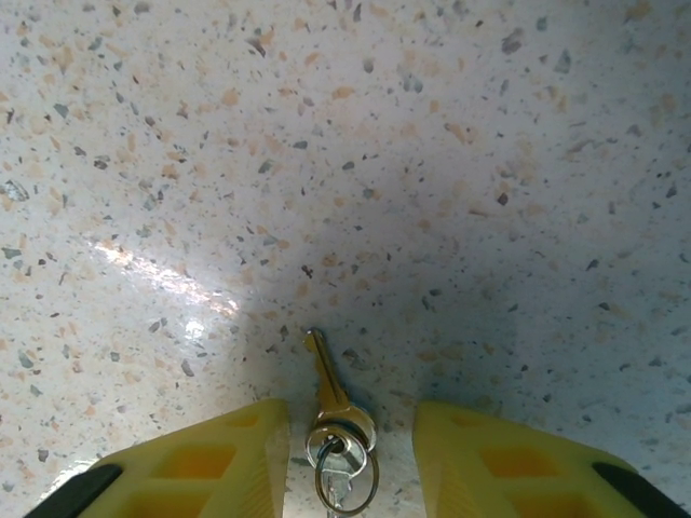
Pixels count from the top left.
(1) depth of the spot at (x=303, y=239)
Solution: Approximately 9 cm.
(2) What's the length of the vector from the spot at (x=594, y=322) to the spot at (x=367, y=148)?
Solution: Approximately 6 cm.
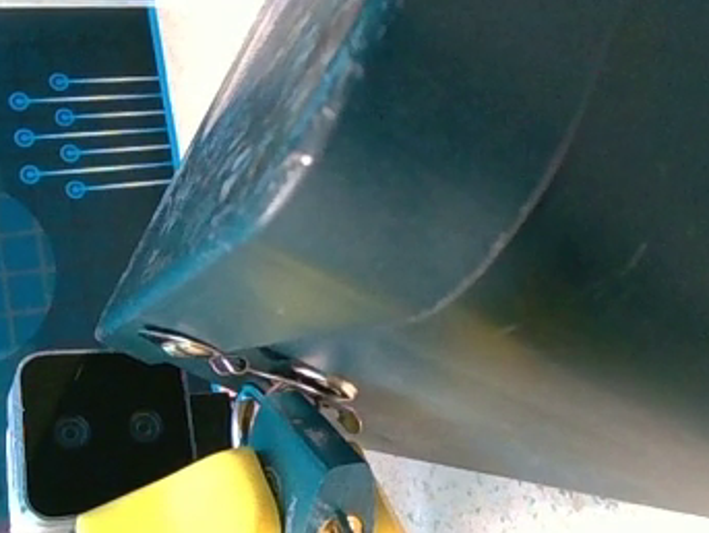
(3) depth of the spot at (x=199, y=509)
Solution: Approximately 12 cm.
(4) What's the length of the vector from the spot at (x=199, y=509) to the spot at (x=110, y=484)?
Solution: Approximately 8 cm.
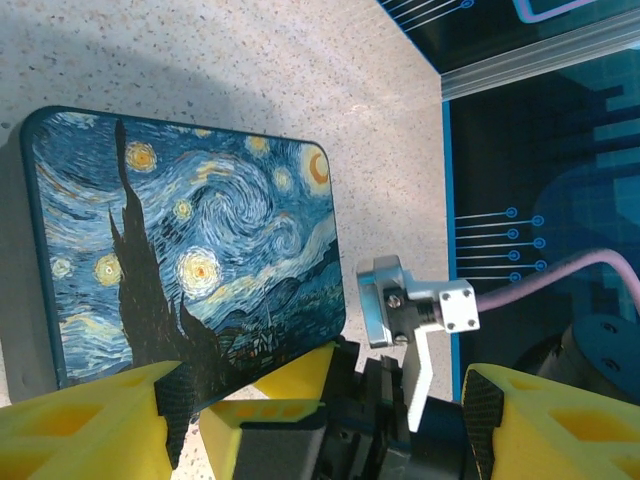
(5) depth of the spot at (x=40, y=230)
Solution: Approximately 13 cm.
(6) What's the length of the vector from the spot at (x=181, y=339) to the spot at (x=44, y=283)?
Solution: Approximately 6 cm.
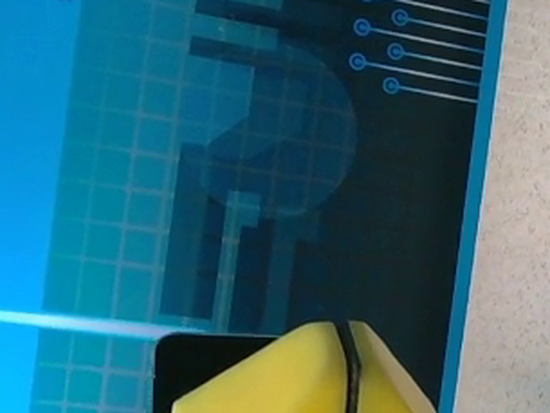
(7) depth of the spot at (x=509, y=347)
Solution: Approximately 55 cm.
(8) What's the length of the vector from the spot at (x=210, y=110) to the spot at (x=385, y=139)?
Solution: Approximately 18 cm.
